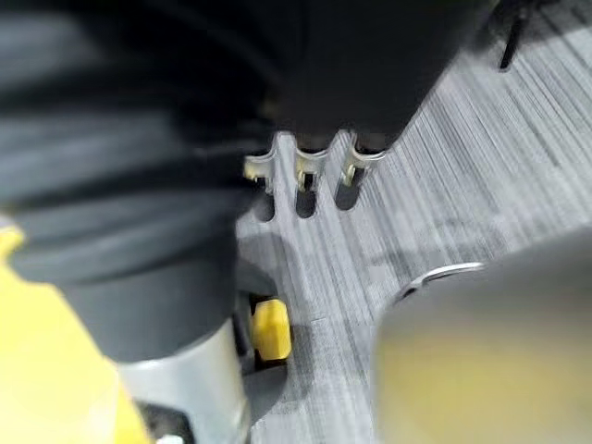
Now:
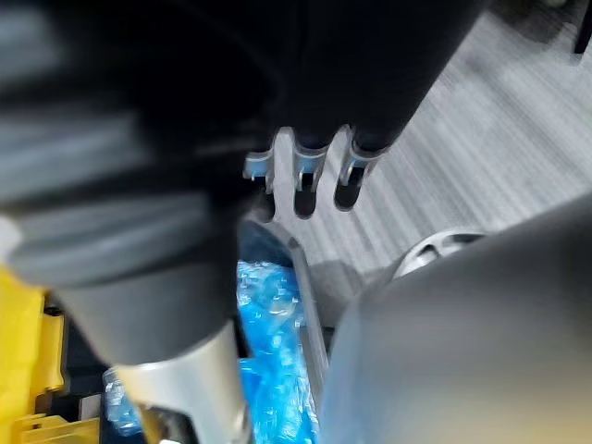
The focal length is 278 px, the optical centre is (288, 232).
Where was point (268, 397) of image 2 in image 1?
hidden
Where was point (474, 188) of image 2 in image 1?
[388, 180]
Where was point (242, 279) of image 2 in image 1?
hidden
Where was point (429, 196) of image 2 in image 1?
hidden
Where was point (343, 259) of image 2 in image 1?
[273, 233]
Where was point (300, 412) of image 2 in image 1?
hidden
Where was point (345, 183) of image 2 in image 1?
on the gripper
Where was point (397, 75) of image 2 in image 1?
on the gripper
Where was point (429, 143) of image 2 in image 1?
hidden
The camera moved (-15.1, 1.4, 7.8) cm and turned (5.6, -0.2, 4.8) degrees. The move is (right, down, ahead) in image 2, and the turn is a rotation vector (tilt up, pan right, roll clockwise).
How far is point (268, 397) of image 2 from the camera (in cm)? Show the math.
Match in image 1: hidden, so can't triangulate
Depth ≈ 30.4 cm
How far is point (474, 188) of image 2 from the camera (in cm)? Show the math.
Match in image 1: (388, 180)
Lens distortion: small
Without the rotation = (388, 180) rotated by (-5.6, 0.2, -4.8) degrees = (384, 200)
Parallax in x = 384 − 474 = -90 px
Pixels from centre = 384 − 288 = 96 px
Depth = (focal length × move right − pixels from centre × move ahead) / parallax = (278 × (-15.1) − 96 × 7.8) / (-90) = (-4197.8 − 748.8) / (-90) = -4946.6 / (-90) = 55.0 cm
